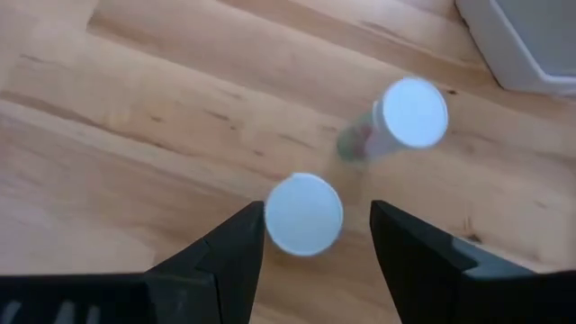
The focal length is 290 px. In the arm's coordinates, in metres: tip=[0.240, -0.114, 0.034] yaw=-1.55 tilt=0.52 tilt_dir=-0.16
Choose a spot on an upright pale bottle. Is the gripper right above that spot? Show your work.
Upright pale bottle: pixel (302, 216)
Where the gripper would land: (323, 211)
Gap right in the picture ≈ -0.009 m
Gap up in the picture ≈ -0.002 m
Picture right, in the arm's axes = (cos(yaw), sin(yaw)) = (cos(-1.55), sin(-1.55)) = (0.021, -1.000)
Picture up, in the arm's axes = (-sin(yaw), cos(yaw)) = (1.000, 0.021)
Move = gap right × picture right + gap up × picture up = -0.009 × (0.021, -1.000) + (-0.002) × (1.000, 0.021) = (-0.002, 0.009) m
Target = tip + move = (0.240, -0.114) + (-0.002, 0.009) = (0.238, -0.105) m
Length of the move = √((-0.002)² + 0.009²) = 0.009 m
Lined up (within 0.02 m)? 0.009 < 0.02, so yes
